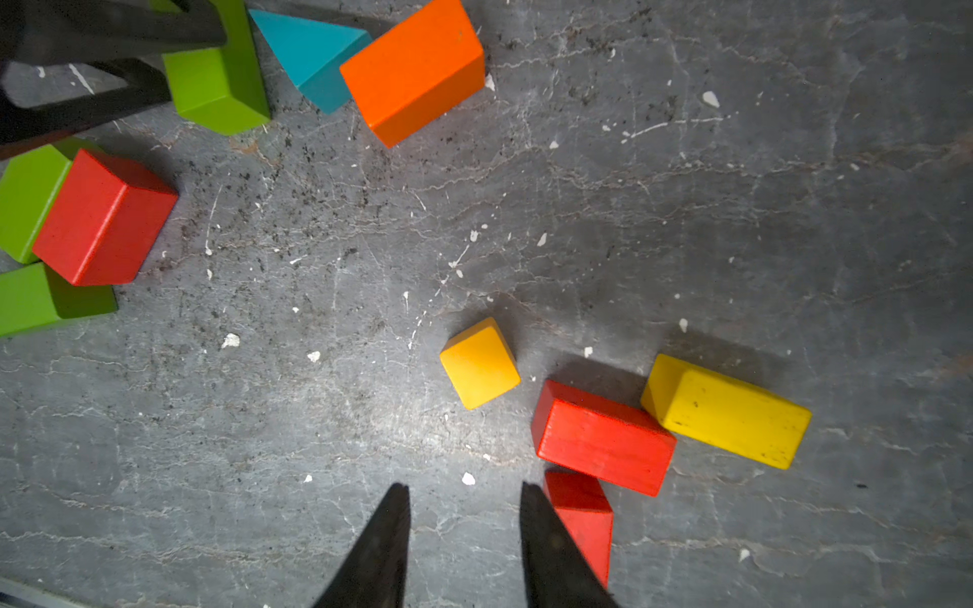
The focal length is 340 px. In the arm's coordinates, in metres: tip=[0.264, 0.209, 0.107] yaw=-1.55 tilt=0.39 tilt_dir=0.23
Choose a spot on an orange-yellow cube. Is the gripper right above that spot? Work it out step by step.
Orange-yellow cube: pixel (479, 363)
Spot straight below the gripper: (486, 406)
Gap right in the image ~ -0.004 m
Gap up in the image ~ 0.019 m
Image right, in the arm's axes = (cos(yaw), sin(yaw)) = (cos(-1.55), sin(-1.55)) = (0.021, -1.000)
Image up, in the arm's axes = (-sin(yaw), cos(yaw)) = (1.000, 0.021)
Move = gap right * image right + gap up * image up = -0.004 * (0.021, -1.000) + 0.019 * (1.000, 0.021) = (0.019, 0.004) m
Goal = tip + move = (0.264, 0.209) + (0.019, 0.004) = (0.283, 0.213) m
Distance to move = sqrt(0.019**2 + 0.004**2) = 0.019 m
Lined up (within 0.02 m)? 0.019 < 0.02, so yes
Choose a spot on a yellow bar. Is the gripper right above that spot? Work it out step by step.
Yellow bar: pixel (726, 410)
Spot straight below the gripper: (486, 406)
Gap right in the image ~ 0.110 m
Gap up in the image ~ 0.002 m
Image right, in the arm's axes = (cos(yaw), sin(yaw)) = (cos(-1.55), sin(-1.55)) = (0.021, -1.000)
Image up, in the arm's axes = (-sin(yaw), cos(yaw)) = (1.000, 0.021)
Move = gap right * image right + gap up * image up = 0.110 * (0.021, -1.000) + 0.002 * (1.000, 0.021) = (0.004, -0.110) m
Goal = tip + move = (0.264, 0.209) + (0.004, -0.110) = (0.268, 0.099) m
Distance to move = sqrt(0.004**2 + (-0.110)**2) = 0.110 m
Lined up (within 0.02 m)? 0.110 >= 0.02, so no
